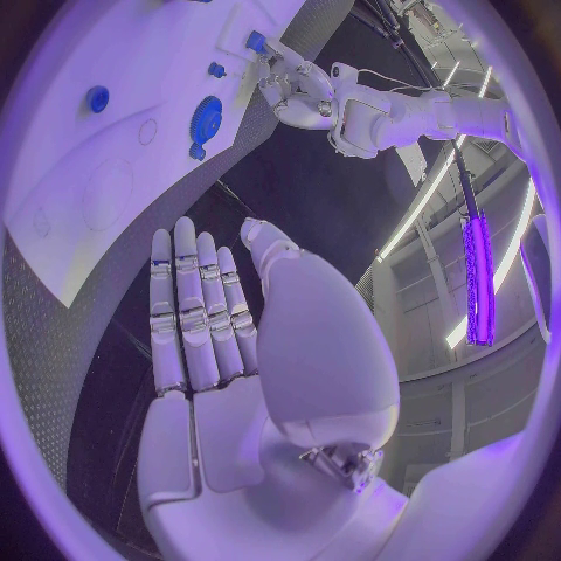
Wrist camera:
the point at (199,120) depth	146 mm
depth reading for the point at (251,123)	327 mm
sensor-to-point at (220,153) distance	286 mm
